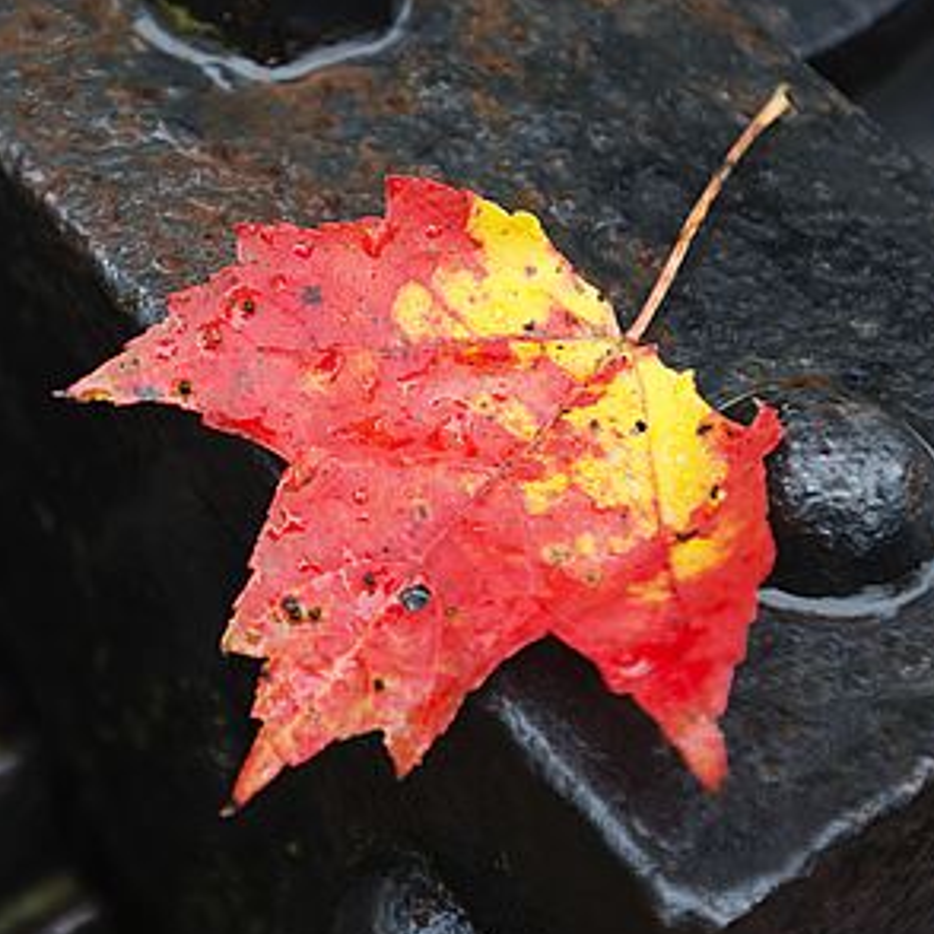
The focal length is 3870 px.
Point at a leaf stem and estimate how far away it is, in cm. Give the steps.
Pixel: (706, 208)
Edges: (624, 341), (783, 84)
Apparent size = sqrt((783 - 624)**2 + (341 - 84)**2) = 302 px
Real size ~ 3.5 cm
Distance from the camera = focal length * real size / apparent size = 3870 * 3.5 / 302 = 44.9 cm
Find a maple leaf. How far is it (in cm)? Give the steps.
Pixel: (462, 471)
Edges: (169, 300), (748, 643)
Apparent size = sqrt((748 - 169)**2 + (643 - 300)**2) = 673 px
Real size ~ 7.2 cm
Distance from the camera = focal length * real size / apparent size = 3870 * 7.2 / 673 = 41.4 cm
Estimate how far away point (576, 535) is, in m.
0.406
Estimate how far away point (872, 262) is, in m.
0.433
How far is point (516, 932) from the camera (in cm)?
41.2
